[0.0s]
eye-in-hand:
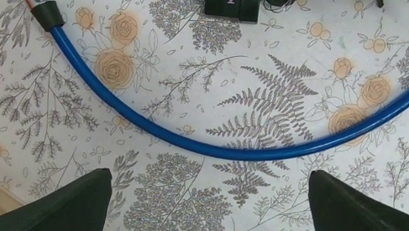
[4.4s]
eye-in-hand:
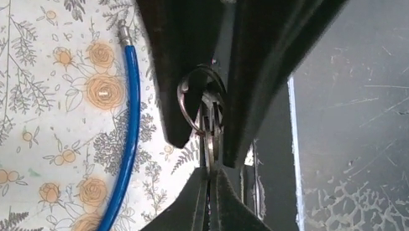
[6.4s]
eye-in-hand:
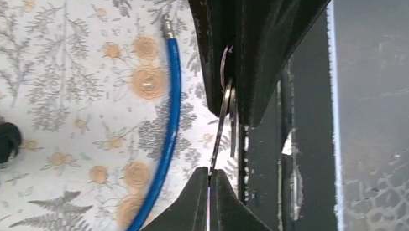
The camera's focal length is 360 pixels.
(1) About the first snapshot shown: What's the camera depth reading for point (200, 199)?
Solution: 38 cm
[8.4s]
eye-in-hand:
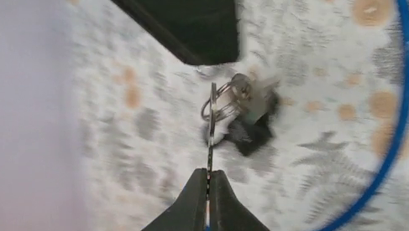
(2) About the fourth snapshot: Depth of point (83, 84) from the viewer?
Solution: 75 cm
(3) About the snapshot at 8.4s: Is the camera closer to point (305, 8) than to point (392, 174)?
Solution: no
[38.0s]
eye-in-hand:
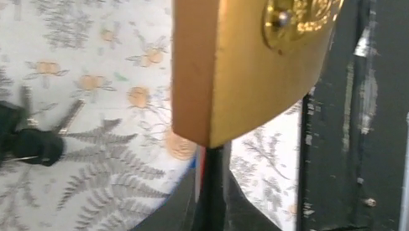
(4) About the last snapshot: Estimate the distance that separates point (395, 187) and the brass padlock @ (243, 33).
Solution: 40 cm
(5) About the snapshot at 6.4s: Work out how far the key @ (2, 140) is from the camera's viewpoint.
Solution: 35 cm
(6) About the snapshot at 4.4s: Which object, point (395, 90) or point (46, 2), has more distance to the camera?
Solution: point (395, 90)
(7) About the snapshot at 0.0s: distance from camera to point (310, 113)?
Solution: 35 cm
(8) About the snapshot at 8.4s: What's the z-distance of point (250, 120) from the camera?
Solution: 46 cm
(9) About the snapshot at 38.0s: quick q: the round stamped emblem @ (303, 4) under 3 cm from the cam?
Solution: no
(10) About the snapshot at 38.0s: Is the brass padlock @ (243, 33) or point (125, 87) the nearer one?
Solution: the brass padlock @ (243, 33)
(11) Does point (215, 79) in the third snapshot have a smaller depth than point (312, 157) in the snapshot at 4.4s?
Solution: yes
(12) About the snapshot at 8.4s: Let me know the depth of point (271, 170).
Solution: 47 cm
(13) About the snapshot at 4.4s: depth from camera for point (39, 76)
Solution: 37 cm
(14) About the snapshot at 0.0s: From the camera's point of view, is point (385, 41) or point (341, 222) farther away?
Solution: point (385, 41)
